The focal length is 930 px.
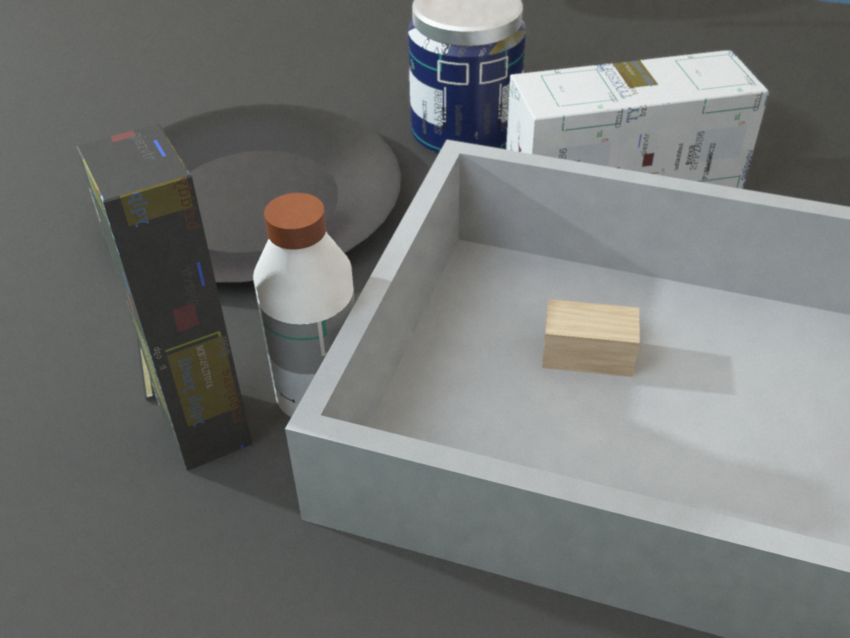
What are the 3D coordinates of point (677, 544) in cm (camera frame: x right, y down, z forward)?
(11.0, 9.8, 40.3)

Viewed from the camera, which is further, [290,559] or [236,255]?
[236,255]

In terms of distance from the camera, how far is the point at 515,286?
618mm

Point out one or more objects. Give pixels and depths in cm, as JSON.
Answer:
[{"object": "box", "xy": [168, 288], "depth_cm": 43.1}]

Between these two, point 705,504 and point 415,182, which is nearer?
point 705,504

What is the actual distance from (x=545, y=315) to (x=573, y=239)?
6.1 cm

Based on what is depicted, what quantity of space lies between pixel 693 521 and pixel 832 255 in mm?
251

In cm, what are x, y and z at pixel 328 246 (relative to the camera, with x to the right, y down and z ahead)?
(-5.0, -3.7, 47.7)

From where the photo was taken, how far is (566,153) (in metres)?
0.626

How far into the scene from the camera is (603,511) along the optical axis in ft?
1.326

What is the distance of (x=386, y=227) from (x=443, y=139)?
96 mm

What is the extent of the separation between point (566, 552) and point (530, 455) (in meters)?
0.089

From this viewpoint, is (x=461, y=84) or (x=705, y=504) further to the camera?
(x=461, y=84)

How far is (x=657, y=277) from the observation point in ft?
2.040

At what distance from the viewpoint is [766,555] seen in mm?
389

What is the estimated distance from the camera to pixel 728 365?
56.3 cm

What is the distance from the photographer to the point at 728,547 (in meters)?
0.394

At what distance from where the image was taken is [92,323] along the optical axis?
1.976ft
